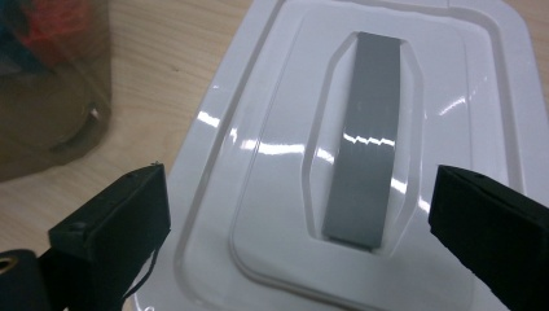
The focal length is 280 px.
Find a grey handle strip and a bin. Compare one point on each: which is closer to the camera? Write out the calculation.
Grey handle strip: pixel (372, 136), depth: about 13.4 cm
Bin: pixel (52, 91), depth: about 16.7 cm
Depths: 13.4 < 16.7
Closer to the camera: grey handle strip
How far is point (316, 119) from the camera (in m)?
0.14
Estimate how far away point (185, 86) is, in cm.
16.9
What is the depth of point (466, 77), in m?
0.16
